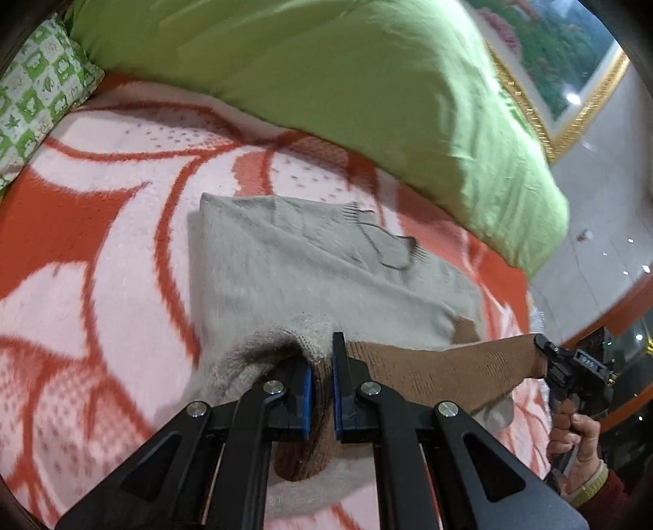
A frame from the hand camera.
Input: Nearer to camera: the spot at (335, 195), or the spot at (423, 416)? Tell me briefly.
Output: I'd say the spot at (423, 416).
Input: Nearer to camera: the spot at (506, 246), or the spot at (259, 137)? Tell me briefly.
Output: I'd say the spot at (259, 137).
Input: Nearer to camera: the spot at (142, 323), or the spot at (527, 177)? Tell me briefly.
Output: I'd say the spot at (142, 323).
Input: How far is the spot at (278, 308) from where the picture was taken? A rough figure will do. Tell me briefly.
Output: Close to 23 cm.
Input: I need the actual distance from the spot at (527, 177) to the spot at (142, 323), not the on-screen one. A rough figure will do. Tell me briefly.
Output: My estimate is 77 cm.
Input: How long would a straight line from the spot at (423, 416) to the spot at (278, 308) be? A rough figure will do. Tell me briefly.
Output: It comes to 18 cm.
